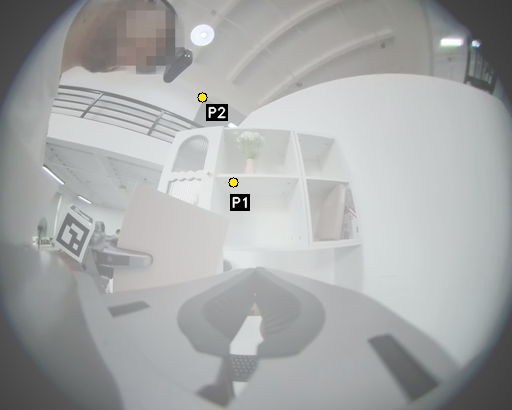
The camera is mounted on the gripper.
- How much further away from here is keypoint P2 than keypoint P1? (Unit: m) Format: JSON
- {"result_m": 2.072}
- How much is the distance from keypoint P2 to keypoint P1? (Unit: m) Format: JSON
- {"result_m": 3.946}
